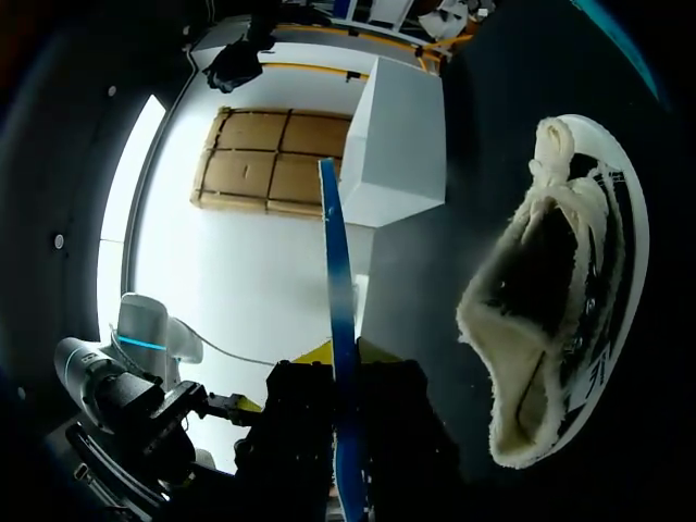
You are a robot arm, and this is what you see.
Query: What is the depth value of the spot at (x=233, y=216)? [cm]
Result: 147.1
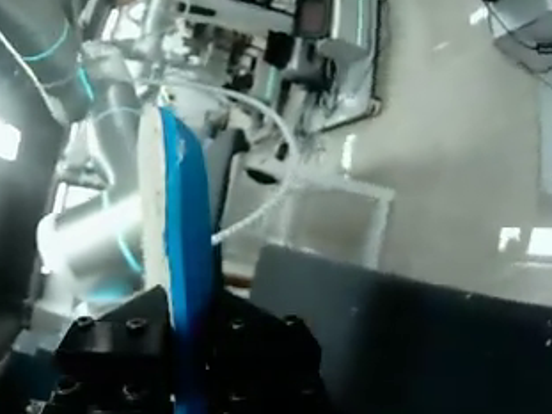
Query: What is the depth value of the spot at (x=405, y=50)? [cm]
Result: 159.3
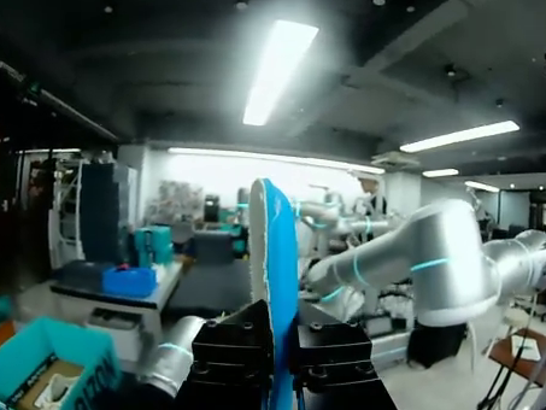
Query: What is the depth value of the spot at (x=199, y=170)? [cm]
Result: 640.9
